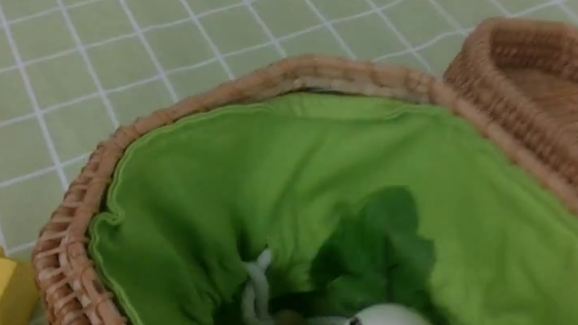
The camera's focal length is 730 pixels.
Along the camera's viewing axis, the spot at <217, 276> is 32.3 centimetres out.
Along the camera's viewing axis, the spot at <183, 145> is 29.5 centimetres out.
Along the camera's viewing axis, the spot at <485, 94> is 36.7 centimetres out.
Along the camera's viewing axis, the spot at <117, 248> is 27.1 centimetres out.
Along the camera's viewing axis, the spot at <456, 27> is 49.7 centimetres out.
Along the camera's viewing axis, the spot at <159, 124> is 28.7 centimetres out.
